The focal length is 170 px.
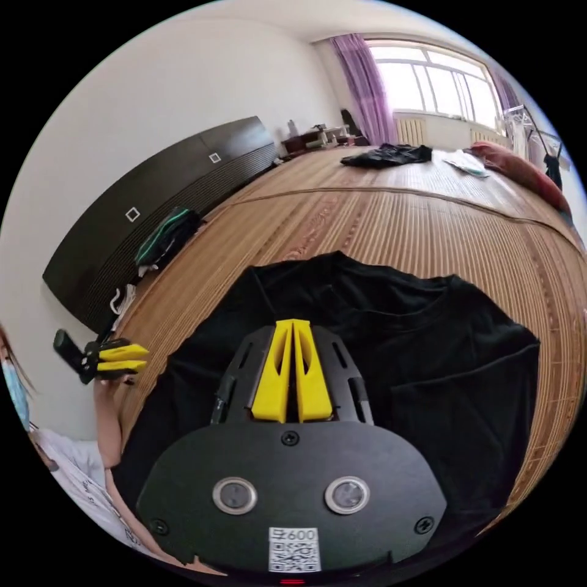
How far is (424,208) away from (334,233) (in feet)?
0.824

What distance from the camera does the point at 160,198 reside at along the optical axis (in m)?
0.919

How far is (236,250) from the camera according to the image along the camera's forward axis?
1.589ft

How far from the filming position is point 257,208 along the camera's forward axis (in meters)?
0.641

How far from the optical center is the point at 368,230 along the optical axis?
0.332 metres

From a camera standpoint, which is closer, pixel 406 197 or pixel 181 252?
pixel 406 197

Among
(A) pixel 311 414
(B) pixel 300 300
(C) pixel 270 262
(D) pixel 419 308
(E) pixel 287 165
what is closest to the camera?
(A) pixel 311 414

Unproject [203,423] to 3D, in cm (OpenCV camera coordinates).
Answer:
(-13.6, 19.3, 21.1)

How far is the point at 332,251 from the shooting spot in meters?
0.334

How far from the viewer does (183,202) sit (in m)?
1.054

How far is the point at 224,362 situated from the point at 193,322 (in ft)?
0.522

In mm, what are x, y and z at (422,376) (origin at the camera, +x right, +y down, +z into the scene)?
(157, 89, 155)

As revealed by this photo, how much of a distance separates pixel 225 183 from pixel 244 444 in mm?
1714

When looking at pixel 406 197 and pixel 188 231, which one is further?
pixel 188 231

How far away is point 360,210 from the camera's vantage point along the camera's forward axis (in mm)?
386

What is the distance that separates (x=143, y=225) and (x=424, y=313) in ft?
4.946

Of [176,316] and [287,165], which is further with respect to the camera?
[287,165]

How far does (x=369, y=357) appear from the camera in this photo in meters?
0.197

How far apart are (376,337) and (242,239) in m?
0.472

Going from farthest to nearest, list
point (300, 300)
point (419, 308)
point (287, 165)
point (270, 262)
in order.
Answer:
point (287, 165) → point (270, 262) → point (300, 300) → point (419, 308)

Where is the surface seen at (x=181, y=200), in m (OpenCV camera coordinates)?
(-0.834, -0.771, 1.040)

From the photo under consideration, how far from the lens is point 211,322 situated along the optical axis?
336 millimetres

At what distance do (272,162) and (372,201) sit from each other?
1.721 m
